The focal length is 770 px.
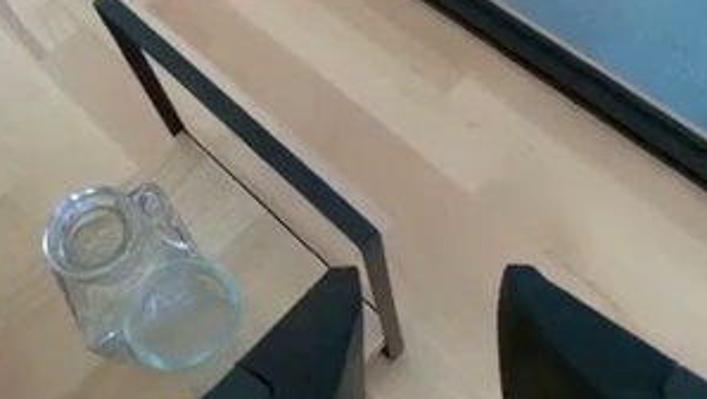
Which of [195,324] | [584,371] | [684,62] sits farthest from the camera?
[684,62]

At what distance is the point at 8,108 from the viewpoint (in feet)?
1.95

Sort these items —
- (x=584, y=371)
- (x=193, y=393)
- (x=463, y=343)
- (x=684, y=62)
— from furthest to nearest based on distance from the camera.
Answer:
(x=684, y=62)
(x=463, y=343)
(x=193, y=393)
(x=584, y=371)

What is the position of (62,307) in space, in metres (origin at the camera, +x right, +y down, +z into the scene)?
(-0.177, 0.066, 0.466)

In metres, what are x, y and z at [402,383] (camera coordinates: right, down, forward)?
(0.029, 0.110, 0.464)

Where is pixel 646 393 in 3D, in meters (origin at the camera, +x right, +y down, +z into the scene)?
(0.027, 0.018, 0.070)

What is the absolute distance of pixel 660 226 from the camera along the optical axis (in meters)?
0.48

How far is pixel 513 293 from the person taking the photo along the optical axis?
9.9cm

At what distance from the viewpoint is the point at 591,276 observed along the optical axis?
47.7cm

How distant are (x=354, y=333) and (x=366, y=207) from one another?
43.2cm

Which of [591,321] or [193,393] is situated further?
[193,393]

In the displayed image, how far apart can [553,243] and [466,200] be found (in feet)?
0.21

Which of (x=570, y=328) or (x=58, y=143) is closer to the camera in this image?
(x=570, y=328)

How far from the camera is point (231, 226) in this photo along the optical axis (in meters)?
0.48

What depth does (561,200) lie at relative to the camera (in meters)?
0.50

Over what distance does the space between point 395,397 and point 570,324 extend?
15.27 inches

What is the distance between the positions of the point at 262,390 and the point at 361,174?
1.510 feet

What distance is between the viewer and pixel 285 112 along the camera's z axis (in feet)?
1.84

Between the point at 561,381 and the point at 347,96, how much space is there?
491 mm

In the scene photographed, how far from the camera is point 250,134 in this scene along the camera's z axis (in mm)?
337

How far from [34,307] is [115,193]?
0.521 feet

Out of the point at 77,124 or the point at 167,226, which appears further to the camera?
the point at 77,124

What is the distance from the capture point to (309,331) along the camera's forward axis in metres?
0.09
